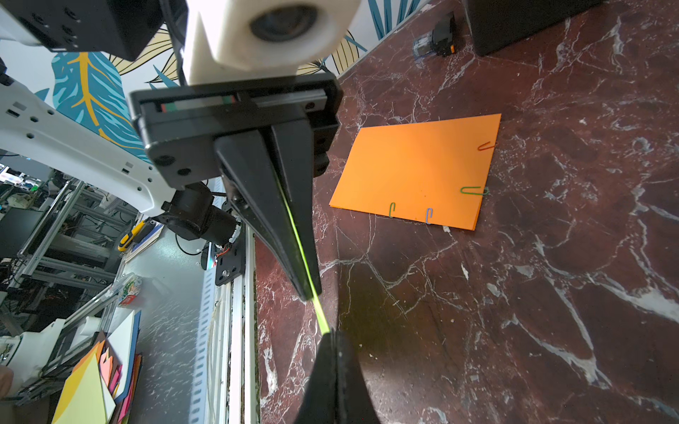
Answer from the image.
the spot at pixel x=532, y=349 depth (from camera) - 0.197 m
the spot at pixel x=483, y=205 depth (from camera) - 0.265 m
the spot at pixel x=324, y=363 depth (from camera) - 0.076 m
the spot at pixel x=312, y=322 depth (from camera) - 0.319 m
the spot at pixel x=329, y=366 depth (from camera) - 0.074 m
